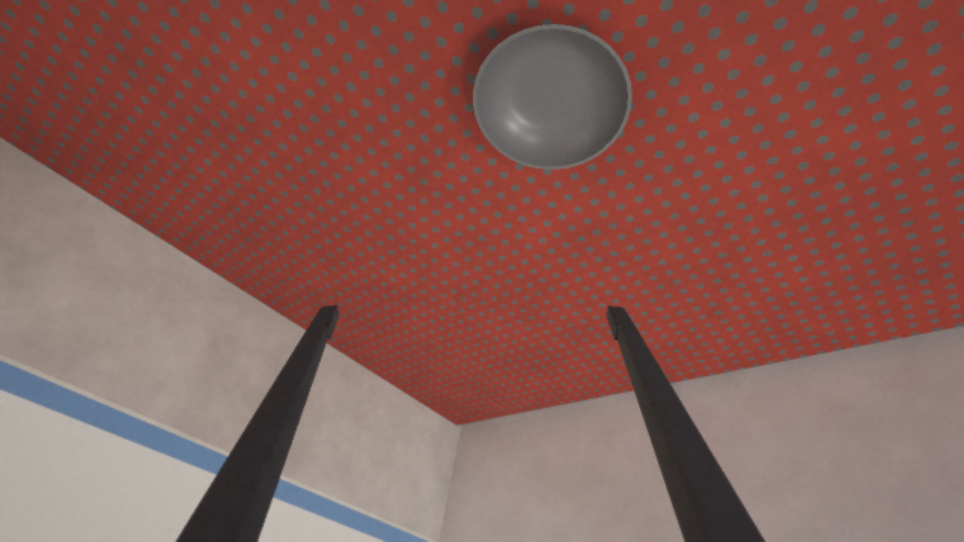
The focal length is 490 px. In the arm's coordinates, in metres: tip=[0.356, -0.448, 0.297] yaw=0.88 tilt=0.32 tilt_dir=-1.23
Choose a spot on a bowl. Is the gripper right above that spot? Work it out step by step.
Bowl: at (552, 97)
Where the gripper would land: (536, 9)
Error right in the image ≈ 0.020 m
Error up in the image ≈ -0.067 m
Image right, in the arm's axes = (cos(yaw), sin(yaw)) = (cos(0.88), sin(0.88)) = (0.637, 0.771)
Image up, in the arm's axes = (-sin(yaw), cos(yaw)) = (-0.771, 0.637)
Move = error right × image right + error up × image up = 0.020 × (0.637, 0.771) + (-0.067) × (-0.771, 0.637) = (0.064, -0.027) m
Goal = tip + move = (0.356, -0.448) + (0.064, -0.027) = (0.420, -0.475) m
Length of the move = √(0.064² + (-0.027)²) = 0.069 m
Lined up (within 0.02 m)? 0.069 ≥ 0.02, so no
